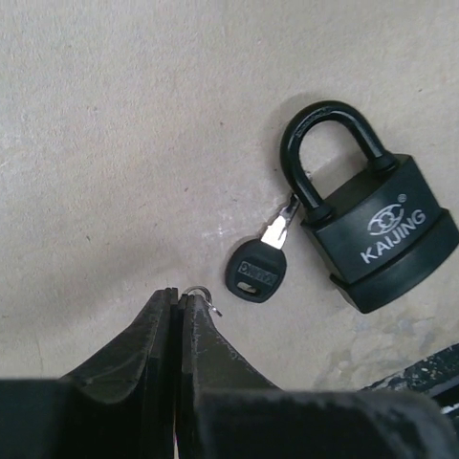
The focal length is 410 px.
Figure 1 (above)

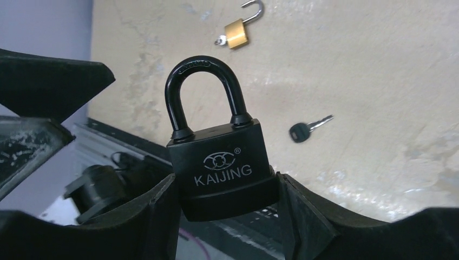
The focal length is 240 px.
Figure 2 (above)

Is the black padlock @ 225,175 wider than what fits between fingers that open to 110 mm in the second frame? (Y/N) N
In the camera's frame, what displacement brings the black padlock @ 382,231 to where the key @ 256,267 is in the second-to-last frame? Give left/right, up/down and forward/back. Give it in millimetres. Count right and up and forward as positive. -50, -16, +16
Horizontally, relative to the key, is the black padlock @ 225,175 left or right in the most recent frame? left
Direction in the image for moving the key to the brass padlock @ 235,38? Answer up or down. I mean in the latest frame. up
